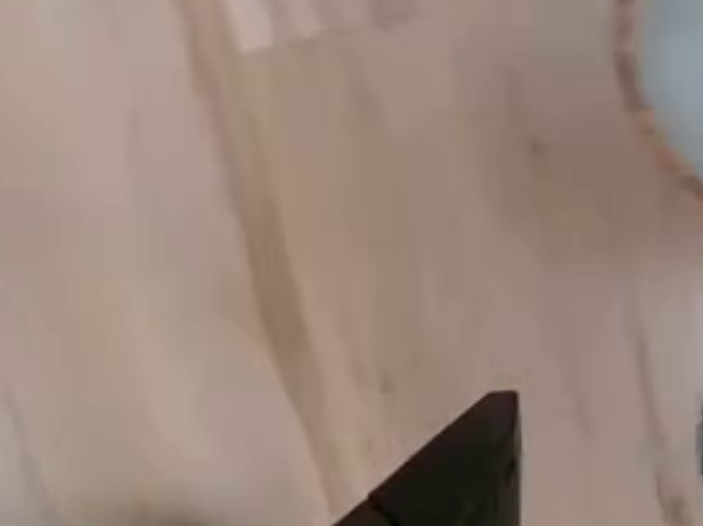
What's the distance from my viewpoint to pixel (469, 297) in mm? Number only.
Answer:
171
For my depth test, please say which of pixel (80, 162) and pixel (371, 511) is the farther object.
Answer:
pixel (80, 162)
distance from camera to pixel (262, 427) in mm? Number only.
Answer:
202
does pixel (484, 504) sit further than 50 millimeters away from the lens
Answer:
yes
